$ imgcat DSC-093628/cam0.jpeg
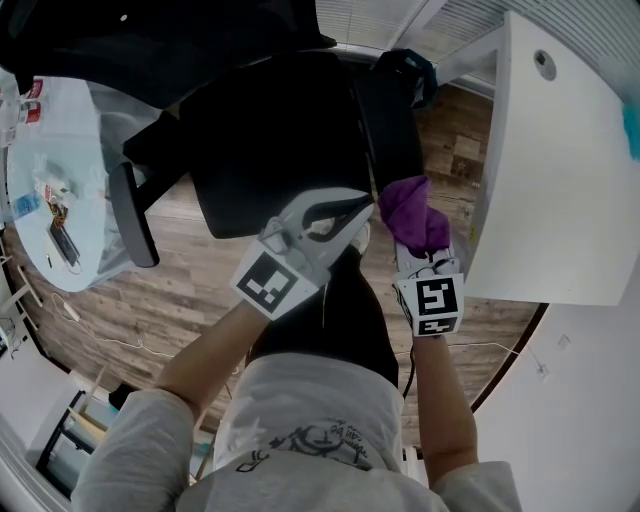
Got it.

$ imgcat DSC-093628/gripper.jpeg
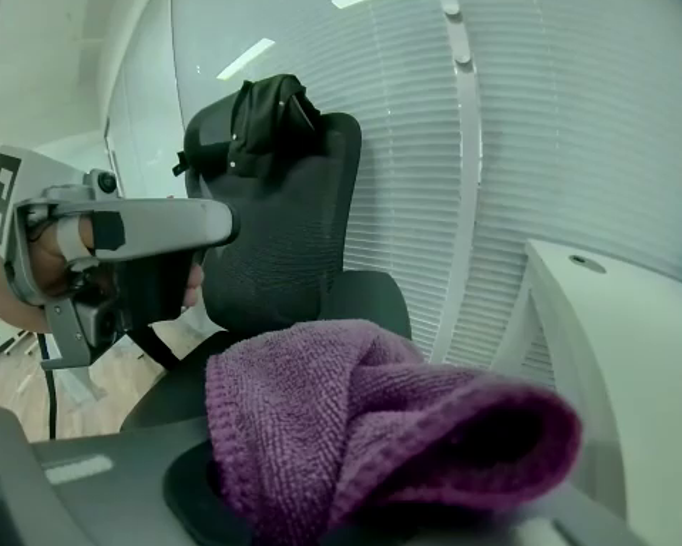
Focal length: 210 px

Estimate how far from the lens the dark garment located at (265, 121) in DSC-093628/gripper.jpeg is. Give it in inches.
15.4 in

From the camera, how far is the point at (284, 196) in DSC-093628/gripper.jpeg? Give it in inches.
19.6 in

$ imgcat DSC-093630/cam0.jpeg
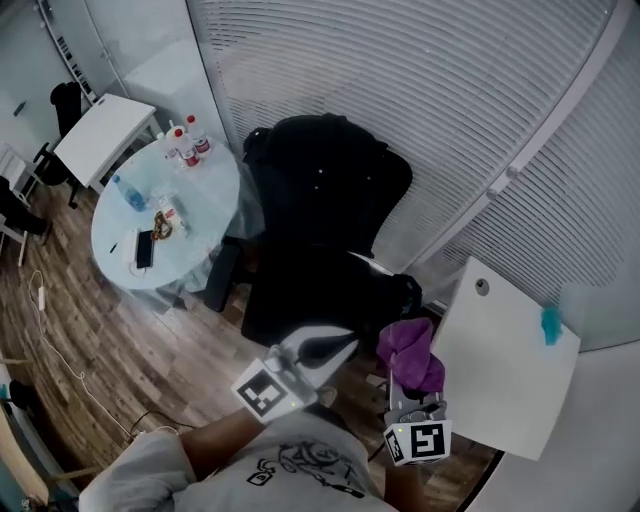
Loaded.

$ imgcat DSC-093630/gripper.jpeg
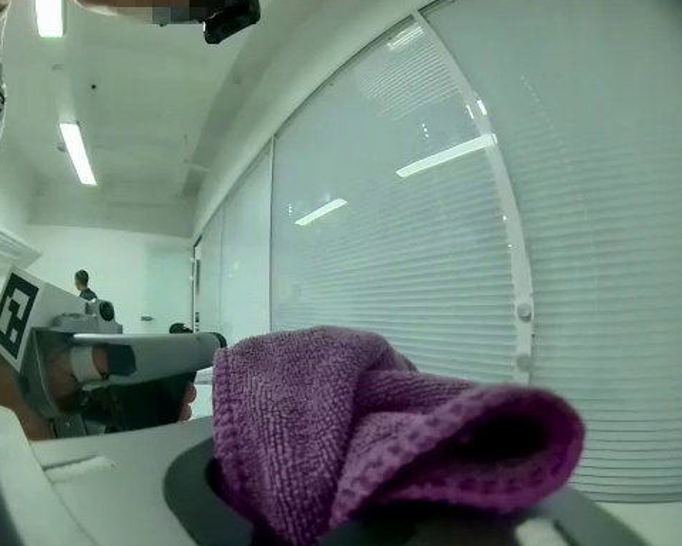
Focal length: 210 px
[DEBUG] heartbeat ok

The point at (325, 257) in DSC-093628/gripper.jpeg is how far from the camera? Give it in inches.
19.5 in

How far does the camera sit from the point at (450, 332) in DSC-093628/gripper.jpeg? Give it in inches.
21.5 in

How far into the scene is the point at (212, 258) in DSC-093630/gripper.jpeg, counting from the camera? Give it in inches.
91.9 in

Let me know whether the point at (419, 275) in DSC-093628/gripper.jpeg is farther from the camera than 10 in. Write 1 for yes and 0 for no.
1

